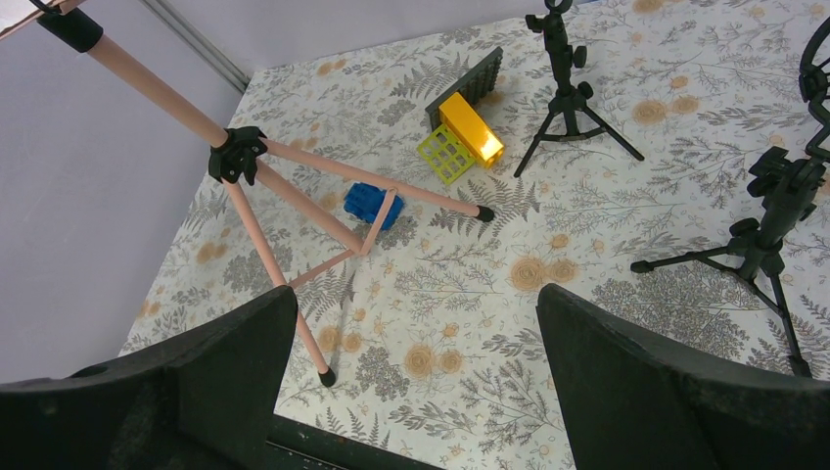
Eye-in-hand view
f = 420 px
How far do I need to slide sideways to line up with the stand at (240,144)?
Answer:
Left by 0.165 m
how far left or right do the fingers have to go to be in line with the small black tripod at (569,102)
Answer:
Right by 0.177 m
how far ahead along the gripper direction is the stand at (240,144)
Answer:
Around 0.236 m
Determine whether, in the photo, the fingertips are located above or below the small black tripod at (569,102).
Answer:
Below
